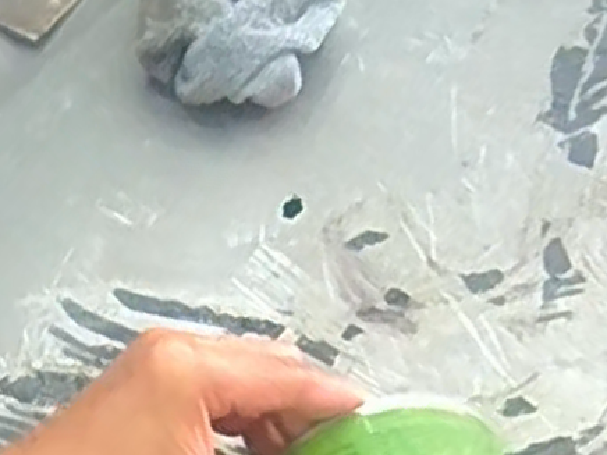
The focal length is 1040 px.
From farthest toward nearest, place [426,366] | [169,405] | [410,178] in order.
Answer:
[410,178] > [426,366] > [169,405]

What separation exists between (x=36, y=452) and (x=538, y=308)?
319 mm

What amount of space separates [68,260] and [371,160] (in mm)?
191

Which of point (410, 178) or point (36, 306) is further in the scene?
point (410, 178)

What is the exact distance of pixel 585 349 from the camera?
0.55 m

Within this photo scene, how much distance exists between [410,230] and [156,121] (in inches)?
7.04

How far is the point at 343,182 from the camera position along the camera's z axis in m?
0.63

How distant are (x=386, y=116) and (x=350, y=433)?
33.3 centimetres

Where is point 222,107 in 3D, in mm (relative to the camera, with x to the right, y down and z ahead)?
(-52, -76, 669)

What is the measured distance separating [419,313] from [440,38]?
0.24 metres

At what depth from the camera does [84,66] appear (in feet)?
2.30

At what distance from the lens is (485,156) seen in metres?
0.65

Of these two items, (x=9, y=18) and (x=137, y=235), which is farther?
(x=9, y=18)

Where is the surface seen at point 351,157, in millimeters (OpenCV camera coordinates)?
(28, -42, 641)

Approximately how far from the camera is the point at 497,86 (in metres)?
0.69

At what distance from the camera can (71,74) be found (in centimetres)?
69.2

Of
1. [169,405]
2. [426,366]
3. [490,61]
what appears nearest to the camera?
[169,405]

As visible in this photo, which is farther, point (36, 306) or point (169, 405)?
point (36, 306)

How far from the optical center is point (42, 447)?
13.29 inches

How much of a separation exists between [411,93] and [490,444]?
345 mm

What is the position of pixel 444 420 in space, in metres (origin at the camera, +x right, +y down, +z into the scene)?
(0.051, 0.070, 0.378)

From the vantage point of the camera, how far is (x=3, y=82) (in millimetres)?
682

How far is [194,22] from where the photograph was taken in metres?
0.64
